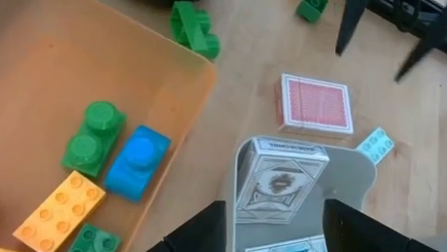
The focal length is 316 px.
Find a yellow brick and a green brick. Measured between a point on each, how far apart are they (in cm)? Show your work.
Yellow brick: pixel (60, 212), depth ~ 24.8 cm
Green brick: pixel (92, 137), depth ~ 25.7 cm
Gap in the image plane ~ 6.3 cm
Depth gap = 25.7 - 24.8 = 0.9 cm
Straight-line distance = sqrt(gap in the image plane**2 + depth gap**2) = sqrt(6.3**2 + 0.9**2) = 6.4 cm
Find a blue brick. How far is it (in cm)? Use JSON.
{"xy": [138, 158], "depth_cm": 24.7}
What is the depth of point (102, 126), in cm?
26.2
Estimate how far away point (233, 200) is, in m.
0.237
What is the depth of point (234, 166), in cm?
24.2
